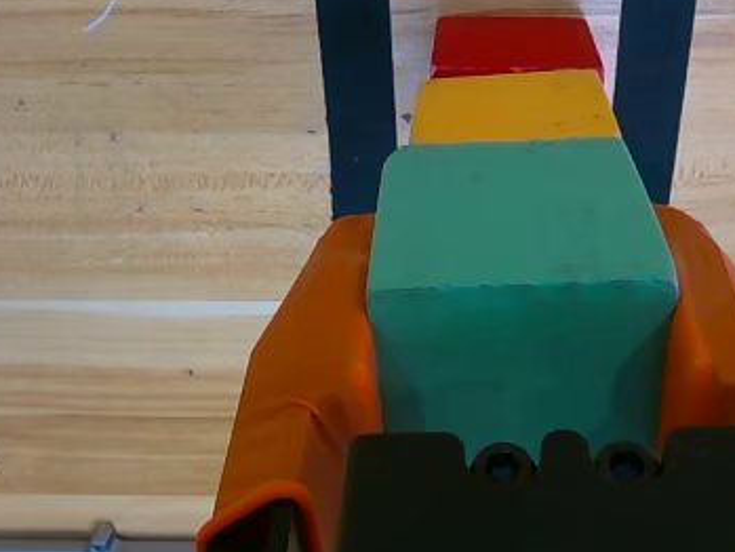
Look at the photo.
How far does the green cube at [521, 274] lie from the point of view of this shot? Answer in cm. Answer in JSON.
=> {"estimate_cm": 10.8}
